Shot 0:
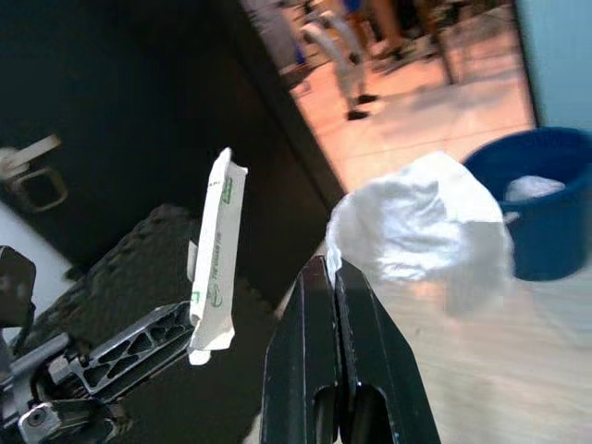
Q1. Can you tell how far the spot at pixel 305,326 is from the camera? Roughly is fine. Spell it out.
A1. three inches

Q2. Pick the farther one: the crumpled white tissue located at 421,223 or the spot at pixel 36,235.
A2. the spot at pixel 36,235

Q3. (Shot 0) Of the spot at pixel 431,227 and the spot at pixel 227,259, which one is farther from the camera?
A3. the spot at pixel 227,259

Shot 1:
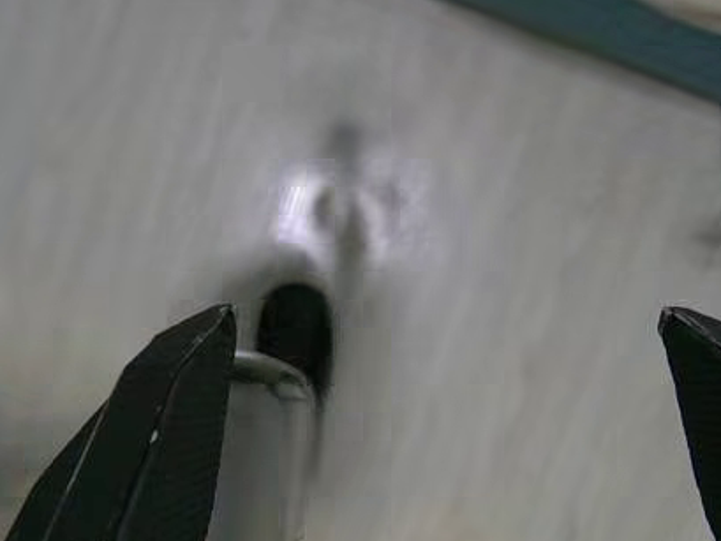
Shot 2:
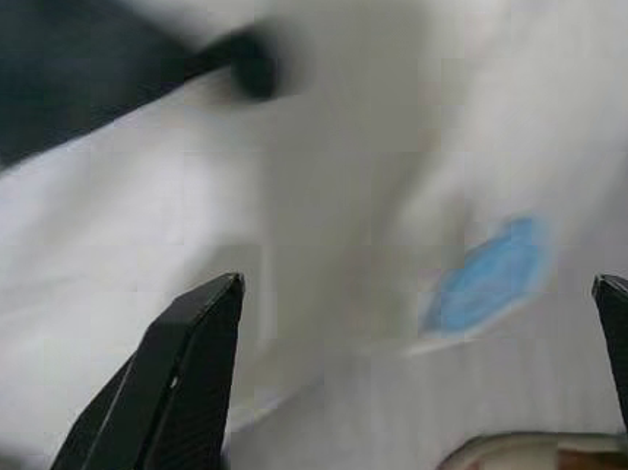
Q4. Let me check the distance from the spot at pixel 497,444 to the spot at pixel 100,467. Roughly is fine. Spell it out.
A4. twenty-six inches

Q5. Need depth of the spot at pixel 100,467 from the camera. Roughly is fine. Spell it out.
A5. three inches

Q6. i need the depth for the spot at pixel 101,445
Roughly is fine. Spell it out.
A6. three inches

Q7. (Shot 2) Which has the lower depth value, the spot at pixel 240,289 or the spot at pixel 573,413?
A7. the spot at pixel 240,289

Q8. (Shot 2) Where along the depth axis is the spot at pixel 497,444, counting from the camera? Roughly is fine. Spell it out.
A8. twenty-six inches

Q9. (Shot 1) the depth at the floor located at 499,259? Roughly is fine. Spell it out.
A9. twenty-six inches

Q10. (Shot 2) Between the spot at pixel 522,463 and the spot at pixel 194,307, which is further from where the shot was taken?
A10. the spot at pixel 522,463

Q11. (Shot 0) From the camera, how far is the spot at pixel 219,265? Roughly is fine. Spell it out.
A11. eight inches

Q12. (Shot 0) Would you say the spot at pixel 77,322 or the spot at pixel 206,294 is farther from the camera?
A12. the spot at pixel 77,322

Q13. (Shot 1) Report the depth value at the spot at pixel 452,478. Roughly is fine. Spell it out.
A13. twenty-six inches

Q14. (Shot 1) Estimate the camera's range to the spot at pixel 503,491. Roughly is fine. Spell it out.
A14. twenty-six inches

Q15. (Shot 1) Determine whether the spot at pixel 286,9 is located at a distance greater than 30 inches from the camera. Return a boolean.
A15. false

